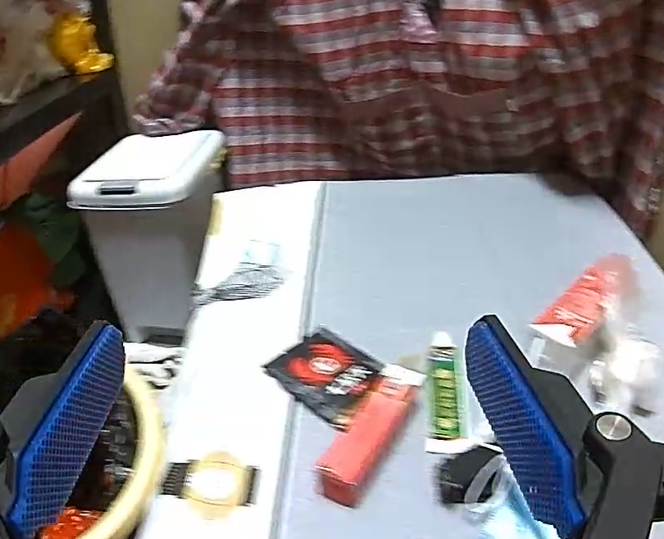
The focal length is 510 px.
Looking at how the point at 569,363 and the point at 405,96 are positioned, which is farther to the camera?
the point at 405,96

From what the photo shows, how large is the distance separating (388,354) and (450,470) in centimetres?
13.8

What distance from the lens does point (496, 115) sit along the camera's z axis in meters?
0.640

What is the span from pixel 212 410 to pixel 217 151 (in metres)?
0.503

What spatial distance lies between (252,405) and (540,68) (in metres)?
0.503

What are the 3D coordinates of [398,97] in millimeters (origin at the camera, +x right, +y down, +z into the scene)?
(104, -256, 726)

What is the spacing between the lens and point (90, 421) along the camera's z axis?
9.4 centimetres

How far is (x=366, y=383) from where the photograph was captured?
388 mm

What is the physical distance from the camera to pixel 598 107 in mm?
523

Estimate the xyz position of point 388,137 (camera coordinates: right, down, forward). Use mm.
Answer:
(91, -205, 767)

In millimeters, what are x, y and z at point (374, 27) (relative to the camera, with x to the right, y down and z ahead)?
(69, -364, 701)

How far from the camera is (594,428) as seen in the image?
0.076 metres

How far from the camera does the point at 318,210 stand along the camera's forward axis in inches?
24.74

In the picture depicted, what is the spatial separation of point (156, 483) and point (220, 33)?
2.132 feet

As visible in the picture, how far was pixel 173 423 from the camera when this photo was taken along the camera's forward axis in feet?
1.215

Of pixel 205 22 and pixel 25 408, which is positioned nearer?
pixel 25 408

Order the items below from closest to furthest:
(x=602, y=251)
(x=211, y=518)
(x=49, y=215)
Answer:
(x=211, y=518) → (x=602, y=251) → (x=49, y=215)

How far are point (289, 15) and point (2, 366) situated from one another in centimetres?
61.5

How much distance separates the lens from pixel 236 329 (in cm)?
44.9

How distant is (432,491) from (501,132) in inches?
20.23

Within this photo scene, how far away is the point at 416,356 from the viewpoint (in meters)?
0.415

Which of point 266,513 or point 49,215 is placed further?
point 49,215

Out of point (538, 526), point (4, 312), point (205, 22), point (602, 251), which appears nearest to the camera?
point (538, 526)
